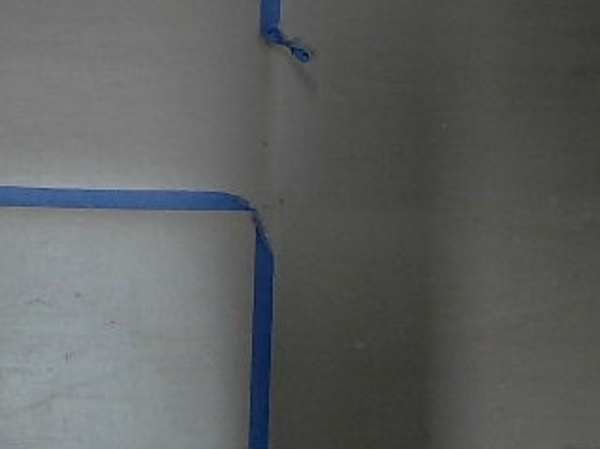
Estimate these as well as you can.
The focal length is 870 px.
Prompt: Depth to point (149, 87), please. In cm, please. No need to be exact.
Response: 44 centimeters.

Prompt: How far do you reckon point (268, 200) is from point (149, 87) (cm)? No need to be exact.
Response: 8 centimeters.

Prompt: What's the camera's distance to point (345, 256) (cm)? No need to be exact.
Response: 46 centimeters.

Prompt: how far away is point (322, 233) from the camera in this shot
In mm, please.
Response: 454 millimeters.

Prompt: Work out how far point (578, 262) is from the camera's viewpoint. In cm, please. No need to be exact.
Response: 47 centimeters.

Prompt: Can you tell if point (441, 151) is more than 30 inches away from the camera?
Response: No.

